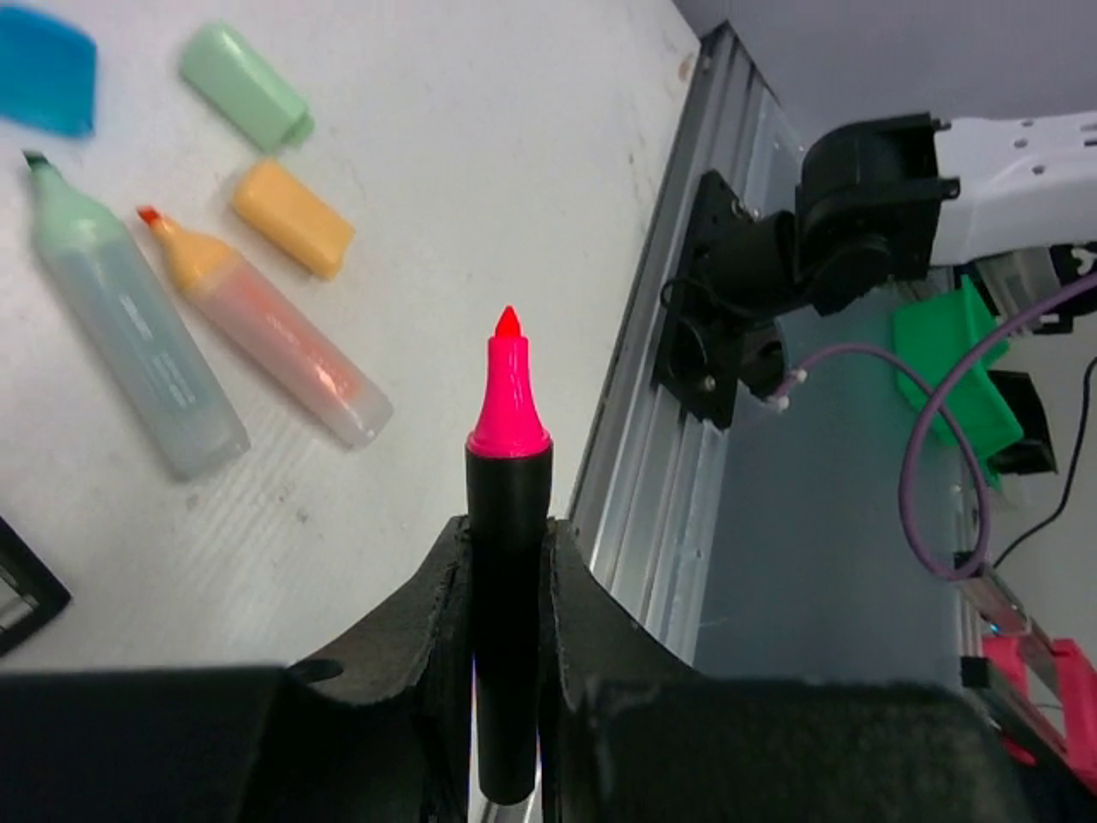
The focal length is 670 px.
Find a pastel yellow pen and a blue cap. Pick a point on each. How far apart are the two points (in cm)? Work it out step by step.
Pastel yellow pen: at (215, 278), depth ≈ 21.4 cm
Blue cap: at (47, 59), depth ≈ 19.4 cm
Offset across the image ≈ 7.2 cm
Depth offset = 21.4 - 19.4 = 2.0 cm
Straight-line distance = √(offset across the image² + depth offset²) = √(7.2² + 2.0²) = 7.5 cm
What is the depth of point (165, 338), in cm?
19.8
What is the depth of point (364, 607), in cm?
23.9
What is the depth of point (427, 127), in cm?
31.2
